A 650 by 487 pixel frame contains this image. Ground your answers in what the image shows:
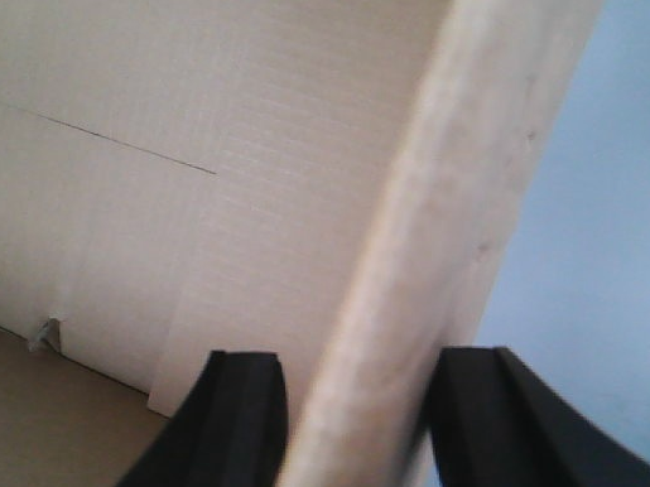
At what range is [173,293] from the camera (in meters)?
0.348

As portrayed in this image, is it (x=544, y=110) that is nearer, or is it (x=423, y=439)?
(x=423, y=439)

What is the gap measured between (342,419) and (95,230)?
313 millimetres

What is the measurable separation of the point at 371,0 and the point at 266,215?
0.120m

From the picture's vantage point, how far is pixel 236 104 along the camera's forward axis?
1.079 feet

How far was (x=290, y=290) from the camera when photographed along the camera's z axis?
12.65 inches

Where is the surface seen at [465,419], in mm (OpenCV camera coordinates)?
(21, 26, 93)

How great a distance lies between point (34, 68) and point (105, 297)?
0.139m

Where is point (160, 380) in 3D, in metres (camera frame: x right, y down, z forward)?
(-0.090, 0.075, 0.351)

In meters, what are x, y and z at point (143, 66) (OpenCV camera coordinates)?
(-0.100, -0.098, 0.347)

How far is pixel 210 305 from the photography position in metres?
0.337

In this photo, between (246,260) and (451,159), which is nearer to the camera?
(451,159)

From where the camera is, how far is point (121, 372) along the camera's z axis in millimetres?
361

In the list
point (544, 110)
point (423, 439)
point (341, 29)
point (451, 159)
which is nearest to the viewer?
point (451, 159)

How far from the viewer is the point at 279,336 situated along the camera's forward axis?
325 mm

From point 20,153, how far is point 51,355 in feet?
0.394

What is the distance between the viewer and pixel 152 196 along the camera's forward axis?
1.150 feet

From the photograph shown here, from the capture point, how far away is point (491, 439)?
8.9cm

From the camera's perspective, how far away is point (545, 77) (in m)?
0.159

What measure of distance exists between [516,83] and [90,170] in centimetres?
30.7

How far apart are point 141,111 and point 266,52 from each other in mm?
80

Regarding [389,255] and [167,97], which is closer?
[389,255]

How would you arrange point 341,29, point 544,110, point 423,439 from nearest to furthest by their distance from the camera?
point 423,439, point 544,110, point 341,29
